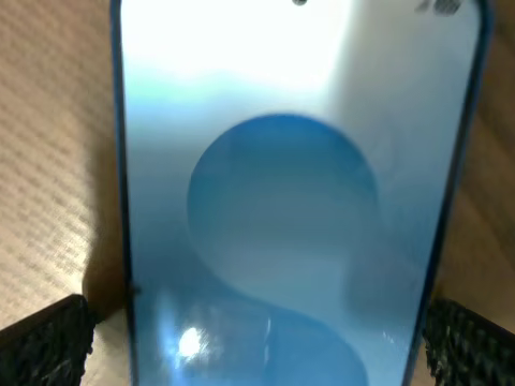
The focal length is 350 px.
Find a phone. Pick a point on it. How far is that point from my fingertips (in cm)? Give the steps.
Where the fingertips would meet: at (258, 316), depth: about 9.5 cm
Phone: at (296, 100), depth: about 8.1 cm
Forward = object depth - fingertip depth = 8.1 - 9.5 = -1.4 cm
Right of the fingertips: about 0.9 cm
Down from the fingertips: about -5.5 cm
Distance = sqrt(forward^2 + right^2 + down^2) = sqrt((-1.4)^2 + 0.9^2 + (-5.5)^2) = 5.7 cm
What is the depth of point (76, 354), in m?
0.089
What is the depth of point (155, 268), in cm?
9.4
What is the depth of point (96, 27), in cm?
7.8
